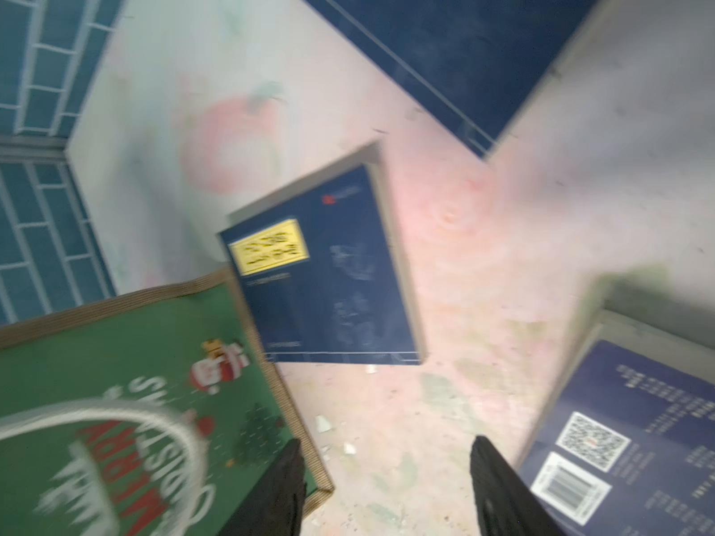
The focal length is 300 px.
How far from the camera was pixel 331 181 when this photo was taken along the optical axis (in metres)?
0.204

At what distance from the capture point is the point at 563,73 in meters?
0.129

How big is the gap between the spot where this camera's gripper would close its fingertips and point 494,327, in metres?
0.109

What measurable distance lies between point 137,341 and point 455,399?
0.761ft

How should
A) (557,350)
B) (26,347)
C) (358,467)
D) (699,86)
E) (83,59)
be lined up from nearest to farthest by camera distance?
1. (699,86)
2. (557,350)
3. (26,347)
4. (358,467)
5. (83,59)

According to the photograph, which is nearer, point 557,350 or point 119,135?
point 557,350

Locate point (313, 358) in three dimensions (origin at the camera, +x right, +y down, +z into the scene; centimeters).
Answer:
(-3.7, 7.3, 26.4)

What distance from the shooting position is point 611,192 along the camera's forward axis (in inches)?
5.00

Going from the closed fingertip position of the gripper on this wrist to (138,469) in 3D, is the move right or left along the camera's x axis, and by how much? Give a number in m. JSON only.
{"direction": "left", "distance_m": 0.145}

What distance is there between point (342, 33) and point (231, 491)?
0.308m

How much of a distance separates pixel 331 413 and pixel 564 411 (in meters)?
0.197

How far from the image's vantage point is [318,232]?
22.4 centimetres

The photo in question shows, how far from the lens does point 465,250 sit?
0.565ft

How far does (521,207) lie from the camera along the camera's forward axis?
0.150 m

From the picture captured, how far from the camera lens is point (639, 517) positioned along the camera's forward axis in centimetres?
13.5

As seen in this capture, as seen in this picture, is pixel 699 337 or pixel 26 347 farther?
pixel 26 347

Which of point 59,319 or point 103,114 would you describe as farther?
point 103,114

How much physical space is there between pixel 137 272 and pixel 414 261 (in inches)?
19.64

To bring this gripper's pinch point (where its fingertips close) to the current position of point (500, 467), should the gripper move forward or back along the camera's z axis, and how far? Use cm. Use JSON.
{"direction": "back", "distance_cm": 1.9}

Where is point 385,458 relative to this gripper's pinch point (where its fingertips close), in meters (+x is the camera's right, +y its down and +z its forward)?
(0.018, 0.096, 0.154)

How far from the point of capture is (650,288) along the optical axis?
0.126 m

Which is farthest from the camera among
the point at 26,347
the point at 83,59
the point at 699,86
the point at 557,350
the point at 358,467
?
the point at 83,59

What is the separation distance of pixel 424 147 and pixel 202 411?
24.5 cm

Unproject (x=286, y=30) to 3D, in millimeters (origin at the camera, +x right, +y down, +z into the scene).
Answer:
(-49, -154, 217)

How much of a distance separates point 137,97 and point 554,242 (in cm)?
45.5

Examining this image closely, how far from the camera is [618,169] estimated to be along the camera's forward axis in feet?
0.407

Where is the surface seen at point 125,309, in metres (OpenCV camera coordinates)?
(-0.171, 0.029, 0.234)
